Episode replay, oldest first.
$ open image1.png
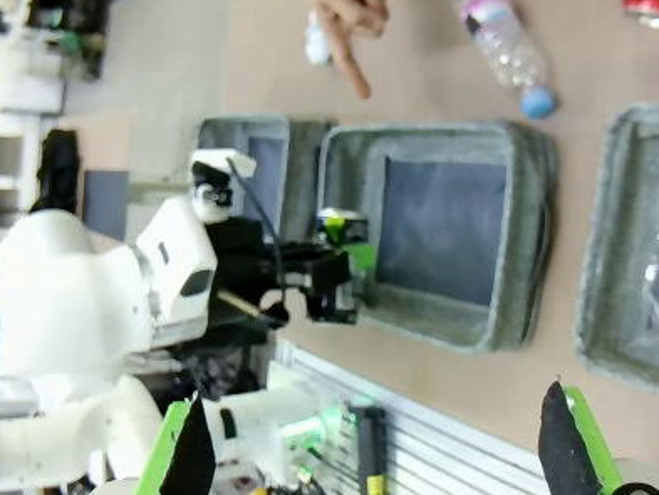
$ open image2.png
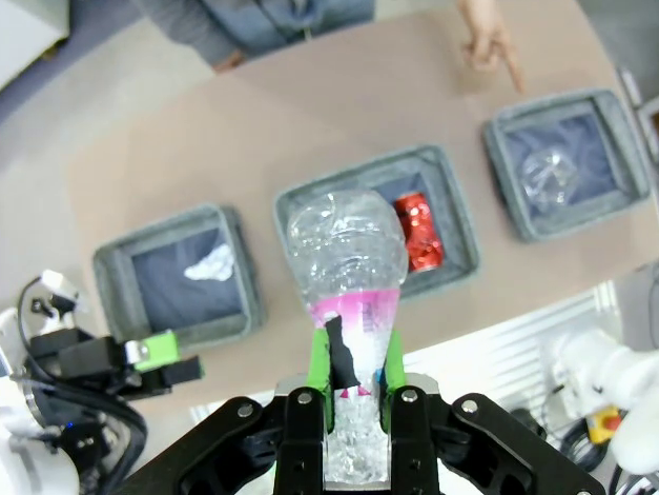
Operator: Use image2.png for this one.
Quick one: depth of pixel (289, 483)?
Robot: 3.0 inches
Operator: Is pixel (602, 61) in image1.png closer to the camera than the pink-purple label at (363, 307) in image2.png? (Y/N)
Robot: N
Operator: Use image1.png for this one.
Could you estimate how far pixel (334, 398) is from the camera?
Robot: 42.9 inches
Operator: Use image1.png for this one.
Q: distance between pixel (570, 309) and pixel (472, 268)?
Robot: 5.2 inches
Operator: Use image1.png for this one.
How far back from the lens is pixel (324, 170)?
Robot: 29.9 inches
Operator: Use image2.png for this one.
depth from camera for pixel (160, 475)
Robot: 3.1 inches
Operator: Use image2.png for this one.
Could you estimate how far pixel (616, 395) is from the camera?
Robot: 20.6 inches
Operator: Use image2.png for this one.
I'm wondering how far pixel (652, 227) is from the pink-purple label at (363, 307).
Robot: 31.5 inches
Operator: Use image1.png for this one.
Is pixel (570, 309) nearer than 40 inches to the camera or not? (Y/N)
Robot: Y
